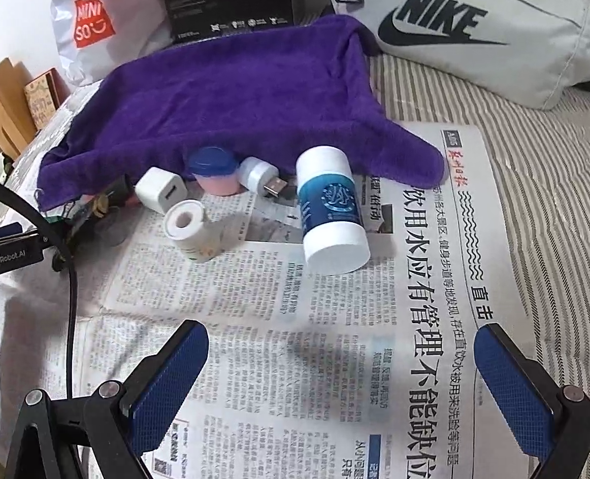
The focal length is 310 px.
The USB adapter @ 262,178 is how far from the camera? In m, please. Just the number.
0.211

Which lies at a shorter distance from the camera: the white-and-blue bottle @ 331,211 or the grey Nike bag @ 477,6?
white-and-blue bottle

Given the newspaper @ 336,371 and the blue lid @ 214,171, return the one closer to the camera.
newspaper

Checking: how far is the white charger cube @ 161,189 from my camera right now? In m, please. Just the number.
0.212

